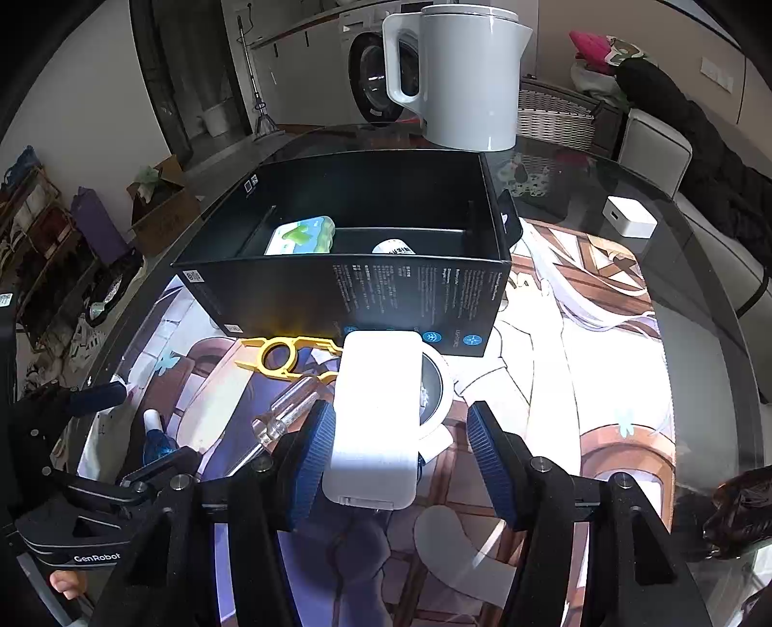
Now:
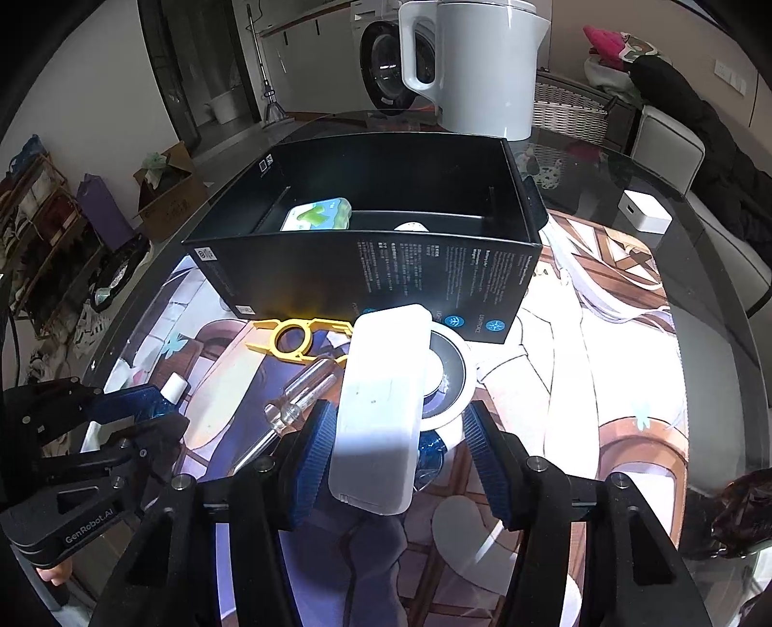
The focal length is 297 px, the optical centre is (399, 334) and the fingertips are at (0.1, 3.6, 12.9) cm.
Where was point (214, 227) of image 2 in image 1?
[202, 248]
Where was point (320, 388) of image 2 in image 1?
[303, 406]
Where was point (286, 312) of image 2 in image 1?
[272, 330]
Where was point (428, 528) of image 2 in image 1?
[410, 537]
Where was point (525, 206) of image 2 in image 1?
[497, 223]
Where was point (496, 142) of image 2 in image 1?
[474, 156]
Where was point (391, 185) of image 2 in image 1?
[373, 203]
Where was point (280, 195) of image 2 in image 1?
[266, 214]
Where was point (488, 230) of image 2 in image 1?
[466, 245]
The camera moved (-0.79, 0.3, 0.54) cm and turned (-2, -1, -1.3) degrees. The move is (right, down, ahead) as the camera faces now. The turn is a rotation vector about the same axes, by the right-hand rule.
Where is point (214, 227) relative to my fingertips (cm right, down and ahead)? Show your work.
Match in image 1: (202, 248)
Lens distortion: too large to triangulate
Depth by eye ~ 14.4 cm
Right of the camera ~ -11.1 cm
Down from the camera ~ -6.4 cm
Offset = (right, down, depth) - fingertips = (-11.1, -6.4, 14.4) - (0.1, 3.6, 12.9) = (-11.2, -10.0, 1.5) cm
Is that point where the fingertips would close? no
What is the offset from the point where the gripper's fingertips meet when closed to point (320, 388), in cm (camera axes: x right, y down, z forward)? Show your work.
Match in image 1: (303, 406)
Lens distortion: too large to triangulate
Depth by eye ~ 13.4 cm
Right of the camera = (x - centre x) * depth / focal length = (320 - 399) * 13.4 / 297 = -3.6 cm
Down from the camera = (y - centre y) * depth / focal length = (388 - 334) * 13.4 / 297 = 2.4 cm
Offset = (right, down, depth) - fingertips = (-3.6, 2.4, 13.4) - (0.1, 3.6, 12.9) = (-3.7, -1.2, 0.5) cm
Is that point where the fingertips would close? maybe
